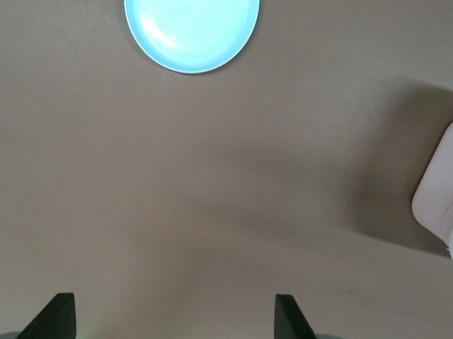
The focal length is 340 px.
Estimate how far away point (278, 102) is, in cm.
51.8
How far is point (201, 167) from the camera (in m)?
0.548
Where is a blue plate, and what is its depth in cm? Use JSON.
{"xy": [190, 19], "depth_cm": 48.0}
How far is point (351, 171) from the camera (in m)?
0.550
